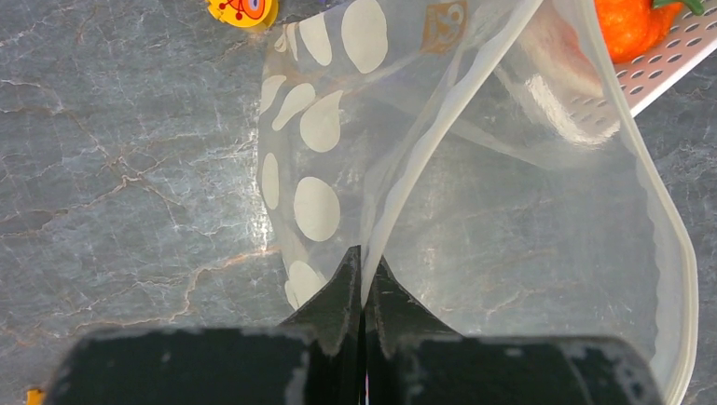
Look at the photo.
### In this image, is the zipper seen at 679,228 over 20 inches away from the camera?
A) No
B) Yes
A

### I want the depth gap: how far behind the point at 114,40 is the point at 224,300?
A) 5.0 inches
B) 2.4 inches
B

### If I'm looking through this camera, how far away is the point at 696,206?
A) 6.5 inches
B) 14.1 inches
B

